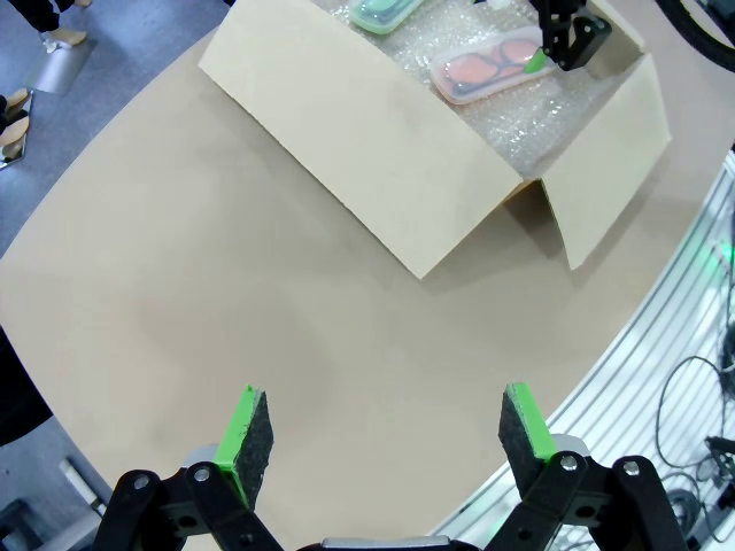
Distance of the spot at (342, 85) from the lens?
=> 34.4 centimetres
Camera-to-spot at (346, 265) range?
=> 40.6 centimetres
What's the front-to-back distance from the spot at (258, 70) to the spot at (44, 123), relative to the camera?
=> 105.2 centimetres
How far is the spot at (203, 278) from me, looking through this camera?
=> 40.2 centimetres
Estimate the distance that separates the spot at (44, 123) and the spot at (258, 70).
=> 183.0 centimetres
